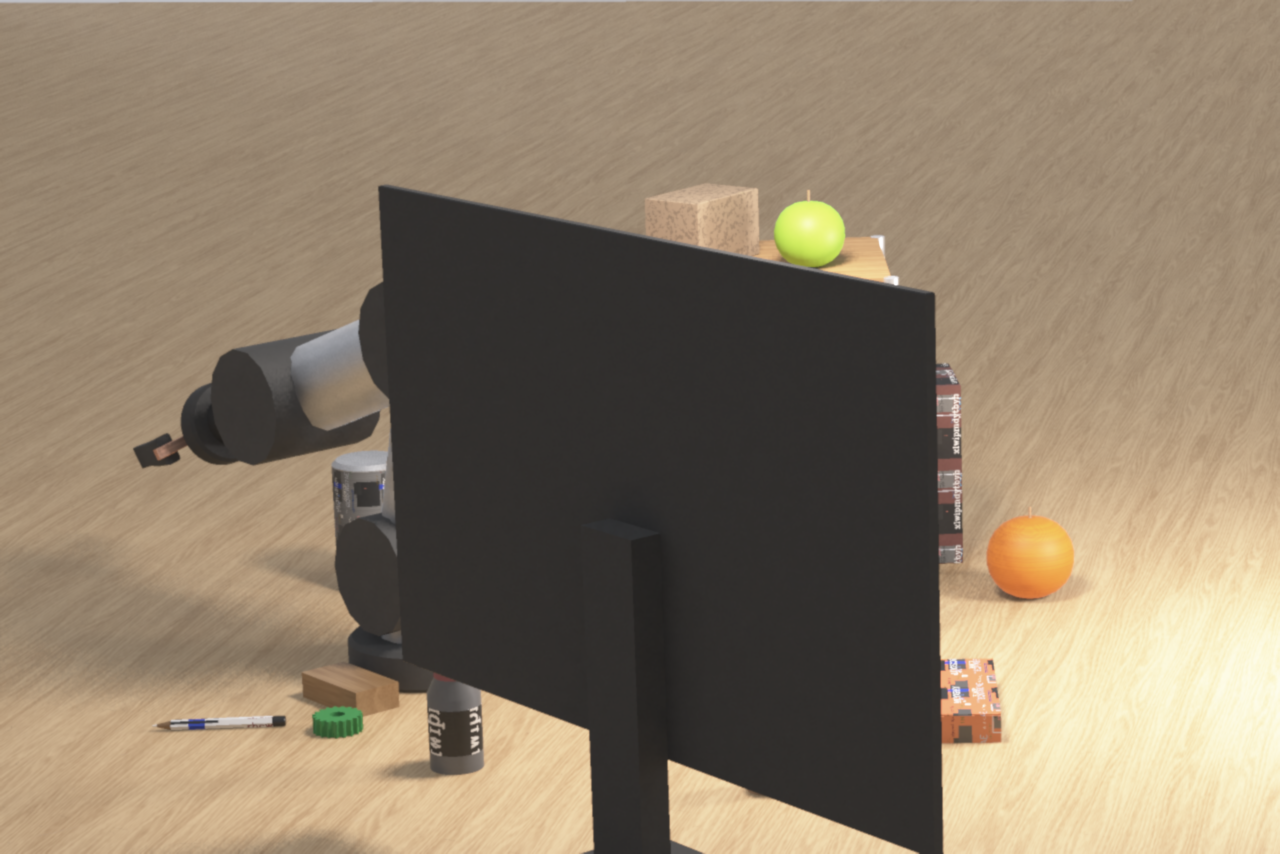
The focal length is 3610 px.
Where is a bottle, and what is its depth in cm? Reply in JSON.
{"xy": [454, 727], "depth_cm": 280.4}
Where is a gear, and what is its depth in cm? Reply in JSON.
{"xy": [337, 722], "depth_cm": 290.8}
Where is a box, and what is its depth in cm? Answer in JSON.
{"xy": [707, 217], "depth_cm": 307.3}
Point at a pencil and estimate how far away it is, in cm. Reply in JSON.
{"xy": [223, 723], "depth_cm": 294.1}
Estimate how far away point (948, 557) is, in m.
3.35
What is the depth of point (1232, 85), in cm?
619.5
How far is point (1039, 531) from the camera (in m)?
3.20
